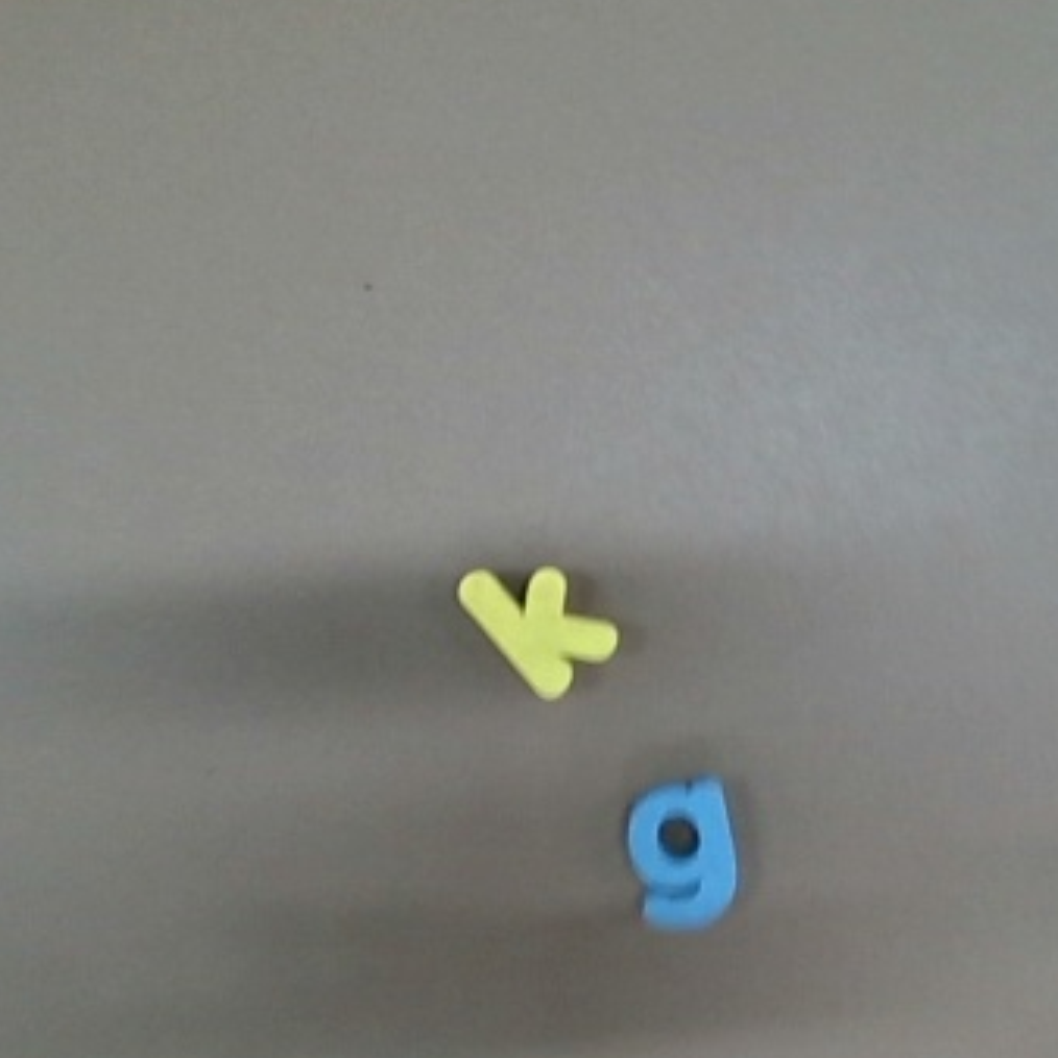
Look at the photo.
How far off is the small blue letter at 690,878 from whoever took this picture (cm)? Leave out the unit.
28.0
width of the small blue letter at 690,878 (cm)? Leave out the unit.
2.4
